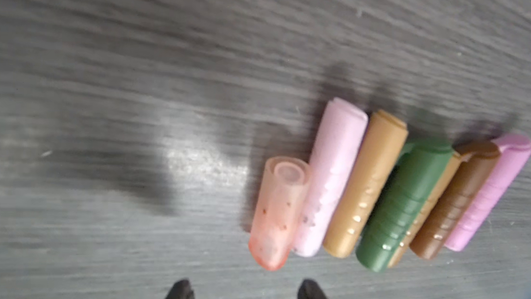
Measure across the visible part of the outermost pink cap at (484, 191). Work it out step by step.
Real span ≈ 5.8 cm
Edge pixels: (449, 249), (519, 134)
Span in the image = √((519 − 449)² + (249 − 134)²) = 135 px
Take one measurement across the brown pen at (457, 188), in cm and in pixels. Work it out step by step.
Real span ≈ 5.7 cm
Edge pixels: (418, 255), (485, 141)
Span in the image = √((485 − 418)² + (255 − 141)²) = 132 px
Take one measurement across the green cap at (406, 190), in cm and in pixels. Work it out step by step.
Real span ≈ 5.7 cm
Edge pixels: (364, 265), (436, 139)
Span in the image = √((436 − 364)² + (265 − 139)²) = 145 px
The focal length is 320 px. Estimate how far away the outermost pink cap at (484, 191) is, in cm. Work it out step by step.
Distance = focal length × real span / span in the image = 320 × 5.8 / 135 = 13.7 cm
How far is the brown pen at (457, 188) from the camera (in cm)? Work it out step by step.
Distance = focal length × real span / span in the image = 320 × 5.7 / 132 = 13.8 cm
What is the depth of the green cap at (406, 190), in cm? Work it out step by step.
Distance = focal length × real span / span in the image = 320 × 5.7 / 145 = 12.6 cm
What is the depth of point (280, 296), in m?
0.153
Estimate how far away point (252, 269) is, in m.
0.136
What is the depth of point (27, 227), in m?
0.093
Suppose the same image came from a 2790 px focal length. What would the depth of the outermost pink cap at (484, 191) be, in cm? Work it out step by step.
Distance = focal length × real span / span in the image = 2790 × 5.8 / 135 = 119.9 cm
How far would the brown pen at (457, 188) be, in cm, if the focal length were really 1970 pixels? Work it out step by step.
Distance = focal length × real span / span in the image = 1970 × 5.7 / 132 = 85.1 cm
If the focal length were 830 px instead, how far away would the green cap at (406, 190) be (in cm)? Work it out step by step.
Distance = focal length × real span / span in the image = 830 × 5.7 / 145 = 32.6 cm
